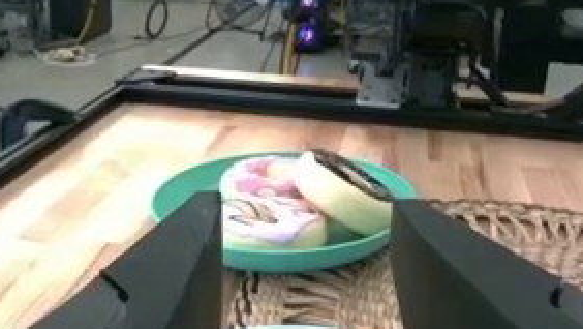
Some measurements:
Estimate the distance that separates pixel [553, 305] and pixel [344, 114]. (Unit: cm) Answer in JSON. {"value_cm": 62.6}
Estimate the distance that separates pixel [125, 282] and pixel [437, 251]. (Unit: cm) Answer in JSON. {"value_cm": 4.1}
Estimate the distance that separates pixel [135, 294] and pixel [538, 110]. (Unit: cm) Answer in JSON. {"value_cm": 67.3}
